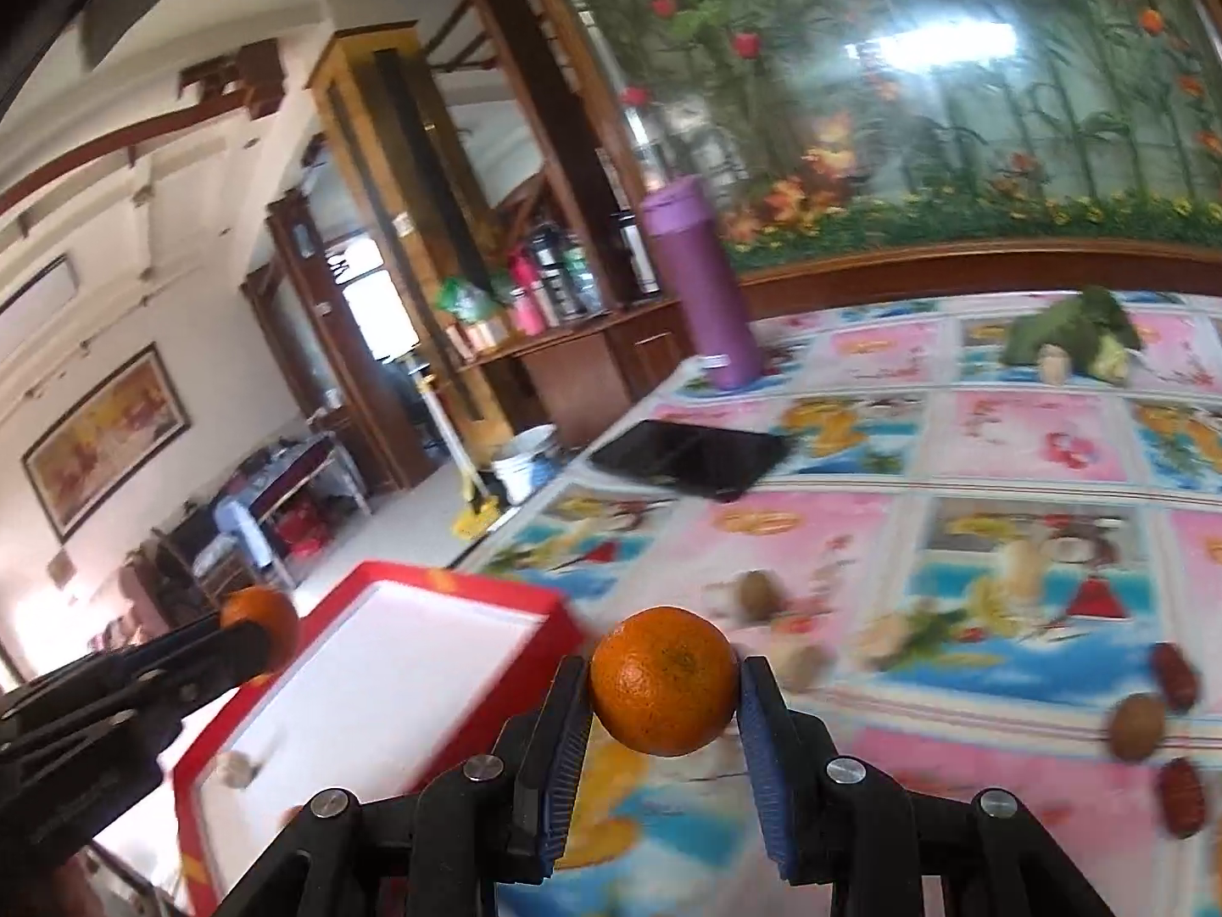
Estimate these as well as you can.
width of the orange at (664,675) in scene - 3.3 centimetres
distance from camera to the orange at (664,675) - 10.9 centimetres
